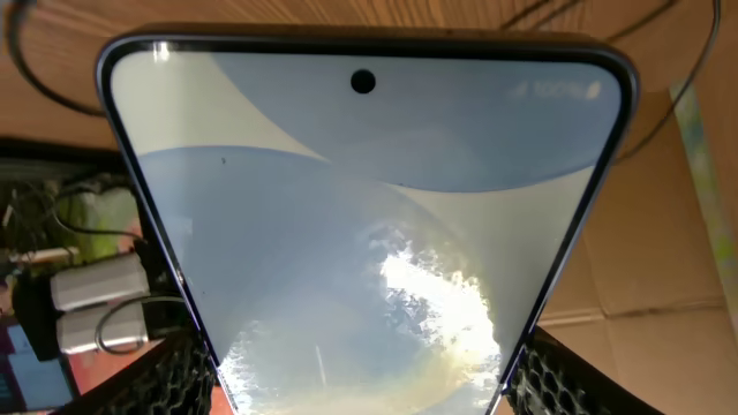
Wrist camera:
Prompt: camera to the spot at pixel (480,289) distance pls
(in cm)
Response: Approx. 8 cm.

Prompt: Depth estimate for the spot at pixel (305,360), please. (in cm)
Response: Approx. 9 cm.

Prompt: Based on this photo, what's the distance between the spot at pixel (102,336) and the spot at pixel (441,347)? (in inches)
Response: Approx. 23 in.

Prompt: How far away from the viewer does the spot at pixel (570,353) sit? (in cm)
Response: Approx. 8 cm.

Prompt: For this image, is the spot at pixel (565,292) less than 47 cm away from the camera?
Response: No.

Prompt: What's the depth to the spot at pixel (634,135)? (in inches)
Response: Approx. 32 in.

